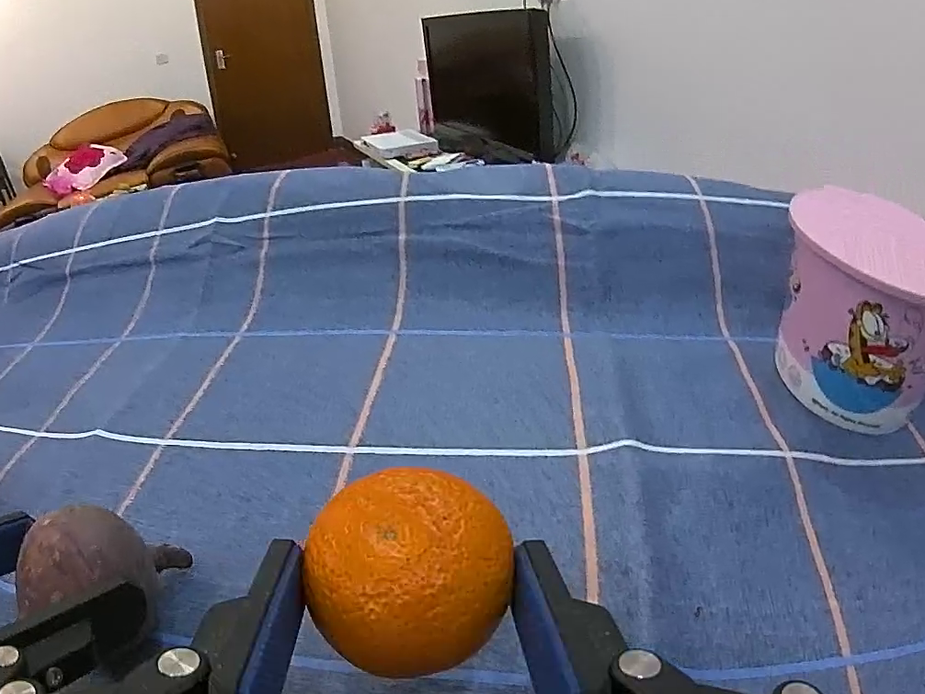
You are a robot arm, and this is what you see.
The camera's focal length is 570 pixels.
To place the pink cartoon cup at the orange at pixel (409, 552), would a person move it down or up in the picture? Down
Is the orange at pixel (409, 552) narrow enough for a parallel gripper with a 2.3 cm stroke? No
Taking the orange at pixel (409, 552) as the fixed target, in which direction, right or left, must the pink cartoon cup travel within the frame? Left
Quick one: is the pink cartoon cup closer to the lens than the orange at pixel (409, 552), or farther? Farther
